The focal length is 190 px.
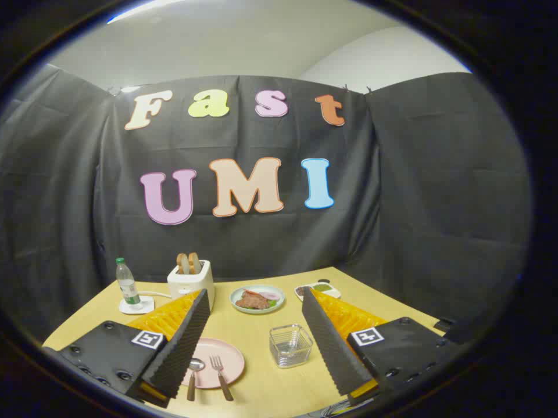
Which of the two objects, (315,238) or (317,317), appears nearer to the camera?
(317,317)

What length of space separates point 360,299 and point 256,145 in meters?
0.961

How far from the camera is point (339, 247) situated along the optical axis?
104.6 centimetres

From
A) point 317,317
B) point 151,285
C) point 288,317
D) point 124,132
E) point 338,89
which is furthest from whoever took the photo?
point 338,89

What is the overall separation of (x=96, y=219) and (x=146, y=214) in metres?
0.345

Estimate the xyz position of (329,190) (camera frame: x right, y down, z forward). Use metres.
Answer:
(0.291, -0.124, 1.058)

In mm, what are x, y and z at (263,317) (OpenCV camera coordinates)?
(-44, 415, 540)

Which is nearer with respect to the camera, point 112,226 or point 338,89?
point 112,226

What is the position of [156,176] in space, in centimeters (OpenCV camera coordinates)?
(-62.3, -19.9, 81.9)

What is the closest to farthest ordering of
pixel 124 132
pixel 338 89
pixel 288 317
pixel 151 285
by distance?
pixel 288 317 → pixel 151 285 → pixel 124 132 → pixel 338 89

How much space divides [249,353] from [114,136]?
1.348 meters

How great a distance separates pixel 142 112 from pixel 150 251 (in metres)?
0.945

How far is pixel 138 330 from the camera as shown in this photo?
5.4 centimetres

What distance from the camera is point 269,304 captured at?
57.7 cm

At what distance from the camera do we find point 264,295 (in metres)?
0.655

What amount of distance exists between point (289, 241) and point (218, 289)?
1.526 ft

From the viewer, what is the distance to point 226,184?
915mm

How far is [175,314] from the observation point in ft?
0.287

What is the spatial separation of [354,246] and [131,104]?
1.734 metres

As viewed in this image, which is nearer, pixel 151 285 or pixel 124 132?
pixel 151 285

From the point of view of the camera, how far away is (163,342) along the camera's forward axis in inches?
2.06

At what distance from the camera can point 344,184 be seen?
1066mm

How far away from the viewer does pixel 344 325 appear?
84mm
